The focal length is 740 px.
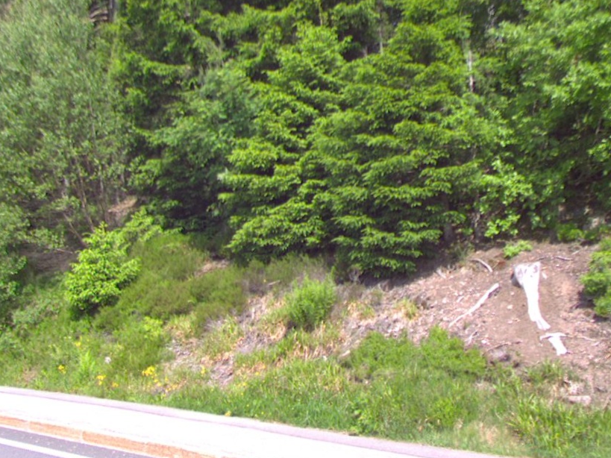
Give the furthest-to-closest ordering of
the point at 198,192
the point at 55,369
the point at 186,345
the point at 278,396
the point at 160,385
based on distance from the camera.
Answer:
the point at 198,192 → the point at 55,369 → the point at 186,345 → the point at 160,385 → the point at 278,396

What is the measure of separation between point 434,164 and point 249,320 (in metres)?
3.61

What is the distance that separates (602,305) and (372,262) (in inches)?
125

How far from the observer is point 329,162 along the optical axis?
11.4m

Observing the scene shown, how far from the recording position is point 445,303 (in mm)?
10226

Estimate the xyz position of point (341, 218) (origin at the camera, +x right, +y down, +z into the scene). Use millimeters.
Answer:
(572, -166, 12197)

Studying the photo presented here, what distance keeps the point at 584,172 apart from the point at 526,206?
120cm

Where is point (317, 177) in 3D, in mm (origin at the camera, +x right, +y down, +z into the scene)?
(183, -833, 12565)

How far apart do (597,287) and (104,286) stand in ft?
27.3

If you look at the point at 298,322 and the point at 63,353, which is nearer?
the point at 298,322

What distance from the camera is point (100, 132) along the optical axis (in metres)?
15.1

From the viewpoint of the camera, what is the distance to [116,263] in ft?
47.4

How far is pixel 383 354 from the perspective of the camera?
944cm

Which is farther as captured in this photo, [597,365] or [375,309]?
[375,309]

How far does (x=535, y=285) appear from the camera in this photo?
9.74m

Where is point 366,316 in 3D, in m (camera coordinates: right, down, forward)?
(0.85, 1.19, 10.33)

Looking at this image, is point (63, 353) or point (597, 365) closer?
point (597, 365)

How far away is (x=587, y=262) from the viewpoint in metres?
10.2

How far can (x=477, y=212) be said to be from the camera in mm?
12278

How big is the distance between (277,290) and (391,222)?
208 centimetres

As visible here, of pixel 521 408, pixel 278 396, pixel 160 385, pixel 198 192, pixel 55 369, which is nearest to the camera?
pixel 521 408

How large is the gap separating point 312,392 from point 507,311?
271 centimetres

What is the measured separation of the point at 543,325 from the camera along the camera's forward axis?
9.11m
